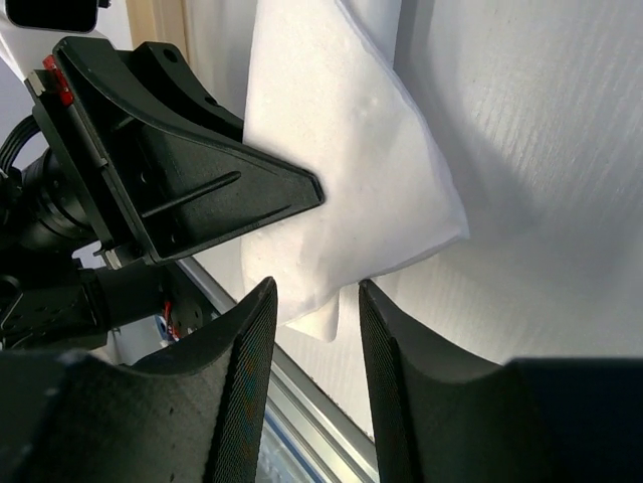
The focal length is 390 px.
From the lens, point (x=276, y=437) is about 31.0 cm away.
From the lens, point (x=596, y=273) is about 11.4 cm away.
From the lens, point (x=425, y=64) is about 13.8 cm away.
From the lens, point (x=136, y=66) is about 19.0 cm away.
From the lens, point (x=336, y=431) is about 24.3 cm away.
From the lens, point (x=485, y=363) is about 7.6 cm away.
